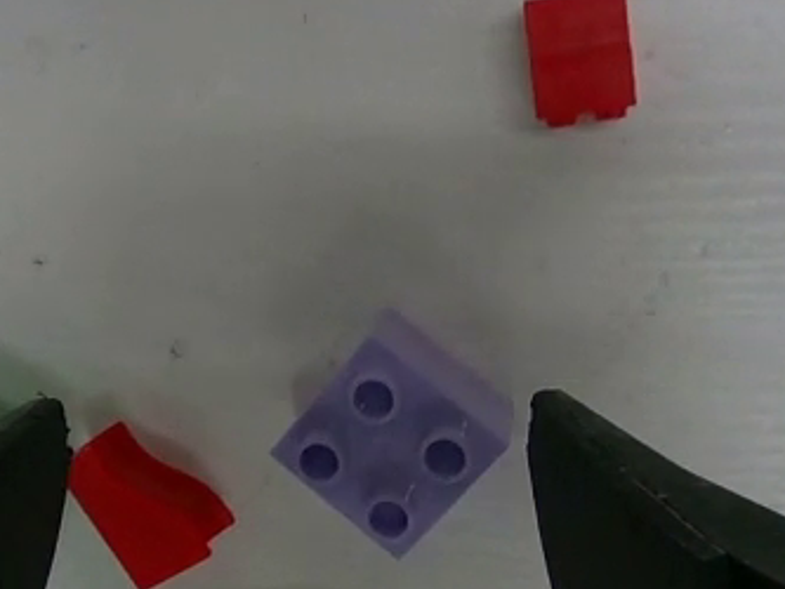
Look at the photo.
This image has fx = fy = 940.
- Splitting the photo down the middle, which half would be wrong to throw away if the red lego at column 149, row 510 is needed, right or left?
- Left.
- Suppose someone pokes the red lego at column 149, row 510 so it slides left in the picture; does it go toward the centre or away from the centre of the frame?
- Away from the centre.
